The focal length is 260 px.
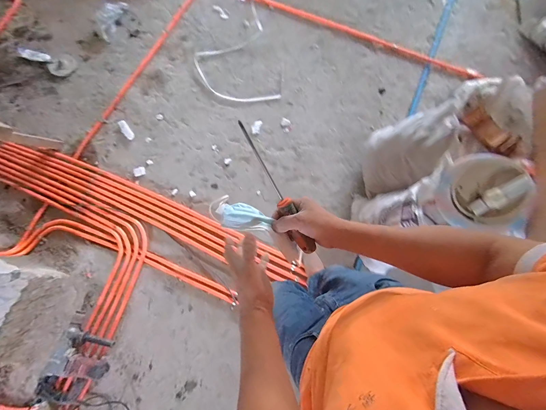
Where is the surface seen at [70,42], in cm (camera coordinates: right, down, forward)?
(-123.9, -99.4, 156.0)

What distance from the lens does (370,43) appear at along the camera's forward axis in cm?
153.9

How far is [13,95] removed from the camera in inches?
59.52

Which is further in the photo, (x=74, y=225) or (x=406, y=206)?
(x=74, y=225)

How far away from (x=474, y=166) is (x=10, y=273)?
5.888 ft

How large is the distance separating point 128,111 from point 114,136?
16.9 centimetres

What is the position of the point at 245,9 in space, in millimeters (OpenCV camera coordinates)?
(-167, -1202, 1566)

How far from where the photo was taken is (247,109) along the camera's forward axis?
4.903 ft

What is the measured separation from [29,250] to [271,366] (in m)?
1.558

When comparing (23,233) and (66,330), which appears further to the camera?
(23,233)

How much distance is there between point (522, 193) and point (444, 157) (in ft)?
0.808

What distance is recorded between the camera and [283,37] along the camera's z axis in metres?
1.544

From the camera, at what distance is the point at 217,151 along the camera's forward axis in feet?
4.797

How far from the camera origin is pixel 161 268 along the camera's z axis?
1.330 metres

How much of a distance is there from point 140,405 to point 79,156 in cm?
133.1

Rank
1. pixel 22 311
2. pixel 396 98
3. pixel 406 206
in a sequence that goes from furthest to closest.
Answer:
pixel 396 98
pixel 22 311
pixel 406 206

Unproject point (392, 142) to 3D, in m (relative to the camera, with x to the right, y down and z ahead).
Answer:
(0.496, -0.259, 1.058)

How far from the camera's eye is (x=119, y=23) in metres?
1.595

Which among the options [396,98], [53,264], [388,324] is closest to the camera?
[388,324]

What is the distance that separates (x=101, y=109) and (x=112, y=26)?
518mm

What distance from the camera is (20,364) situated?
1231mm

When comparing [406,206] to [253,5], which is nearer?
[406,206]

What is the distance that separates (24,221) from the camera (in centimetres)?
138.5
